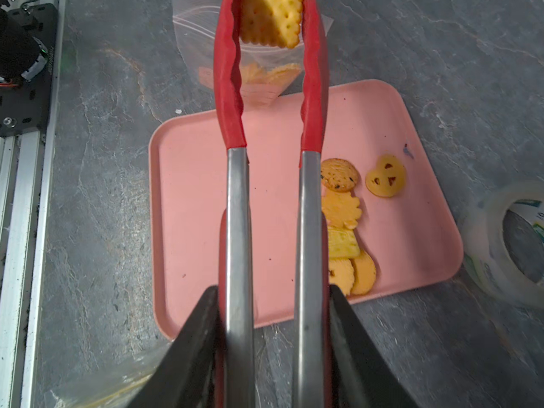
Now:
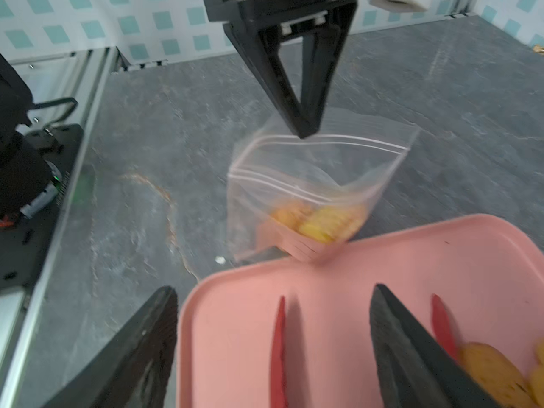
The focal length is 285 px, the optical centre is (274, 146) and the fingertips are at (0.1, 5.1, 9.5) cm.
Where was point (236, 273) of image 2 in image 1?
[188, 117]
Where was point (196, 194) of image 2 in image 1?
[159, 65]
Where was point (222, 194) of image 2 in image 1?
[179, 64]
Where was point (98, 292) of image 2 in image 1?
[92, 131]
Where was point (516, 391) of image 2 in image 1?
[346, 179]
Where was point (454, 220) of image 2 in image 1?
[352, 83]
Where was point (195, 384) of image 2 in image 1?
[162, 180]
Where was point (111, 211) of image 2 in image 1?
[93, 77]
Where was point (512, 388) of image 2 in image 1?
[345, 178]
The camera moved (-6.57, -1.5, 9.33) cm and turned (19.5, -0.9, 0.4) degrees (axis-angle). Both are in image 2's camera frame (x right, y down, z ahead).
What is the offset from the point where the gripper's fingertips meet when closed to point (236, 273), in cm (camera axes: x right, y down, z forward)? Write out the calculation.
Same point in image 1: (188, 117)
Lens distortion: small, but non-square pixels can throw off triangulation
Depth ≈ 24.2 cm
Right of the camera ≈ -3.2 cm
Down from the camera ≈ 10.1 cm
From the fingertips = (right, down, depth) - fingertips = (-3.2, 10.1, 24.2) - (0.1, 5.1, 9.5) = (-3.3, 5.0, 14.7) cm
Would closing now pinch that exact spot? no
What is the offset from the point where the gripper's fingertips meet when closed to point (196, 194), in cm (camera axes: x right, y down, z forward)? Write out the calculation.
Same point in image 1: (159, 65)
Lens distortion: small, but non-square pixels can throw off triangulation
Depth ≈ 31.2 cm
Right of the camera ≈ -8.6 cm
Down from the camera ≈ 4.9 cm
From the fingertips = (right, down, depth) - fingertips = (-8.6, 4.9, 31.2) - (0.1, 5.1, 9.5) = (-8.7, -0.2, 21.7) cm
Would closing now pinch that exact spot? no
